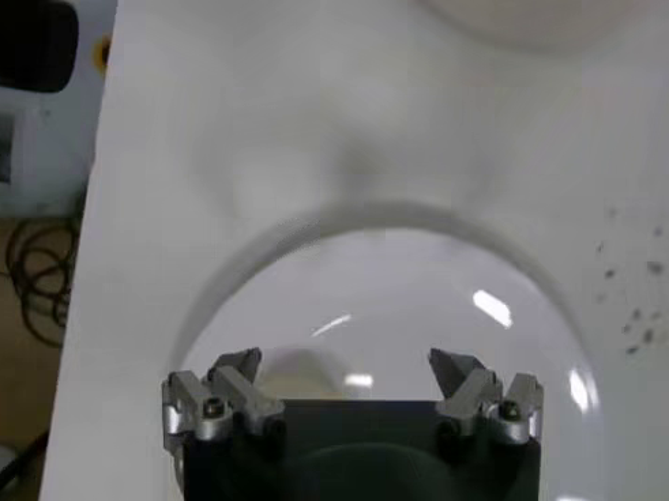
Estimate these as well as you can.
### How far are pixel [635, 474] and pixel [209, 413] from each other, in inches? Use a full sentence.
The estimated distance from pixel [209, 413] to pixel [635, 474] is 14.7 in.

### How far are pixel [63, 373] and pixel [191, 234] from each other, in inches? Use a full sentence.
The estimated distance from pixel [191, 234] to pixel [63, 373] is 4.9 in.

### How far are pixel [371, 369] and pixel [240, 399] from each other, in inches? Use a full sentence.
The estimated distance from pixel [240, 399] to pixel [371, 369] is 7.3 in.

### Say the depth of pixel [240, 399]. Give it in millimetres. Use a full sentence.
From where the picture was taken, pixel [240, 399] is about 157 mm away.

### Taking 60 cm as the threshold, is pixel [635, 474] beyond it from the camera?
Nope

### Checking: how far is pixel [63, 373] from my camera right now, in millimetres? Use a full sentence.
Relative to the camera, pixel [63, 373] sits at a depth of 297 mm.

